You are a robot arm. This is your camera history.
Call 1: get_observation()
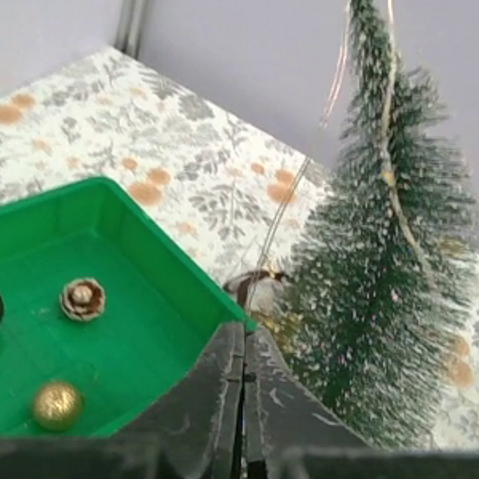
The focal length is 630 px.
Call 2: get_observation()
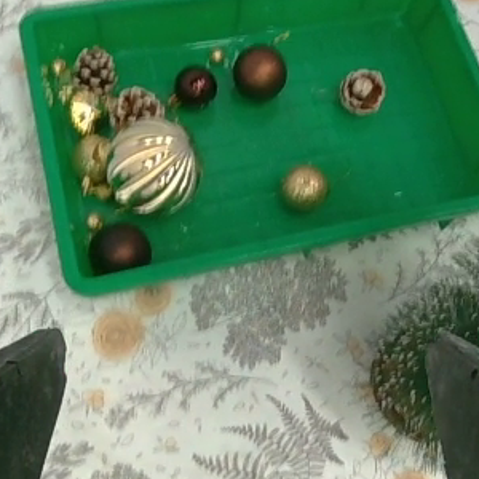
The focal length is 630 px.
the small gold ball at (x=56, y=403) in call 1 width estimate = 1.4 in.
